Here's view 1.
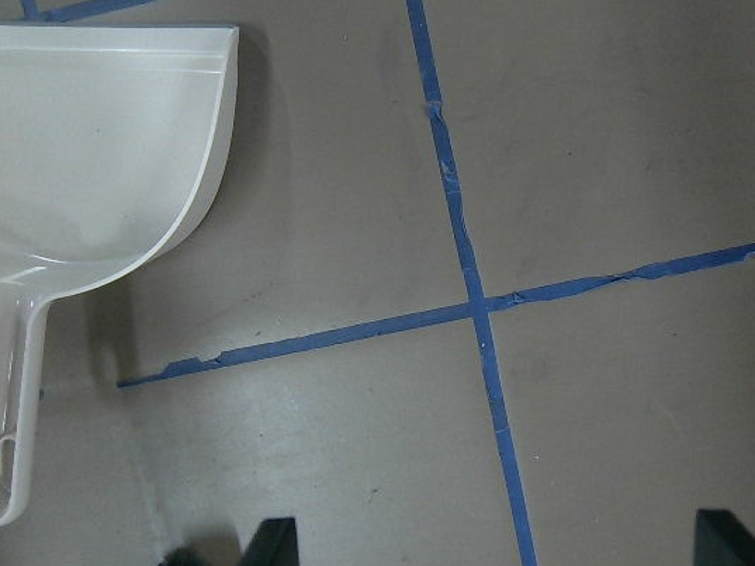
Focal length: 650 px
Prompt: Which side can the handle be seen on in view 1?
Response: Left.

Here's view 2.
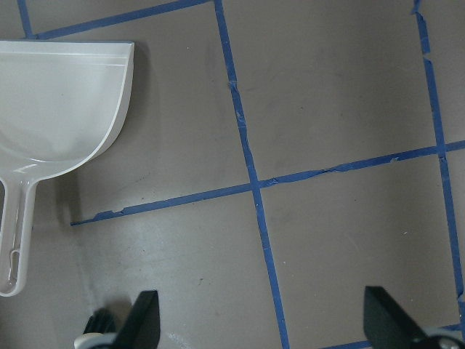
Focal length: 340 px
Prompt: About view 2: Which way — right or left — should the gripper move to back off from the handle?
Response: Right.

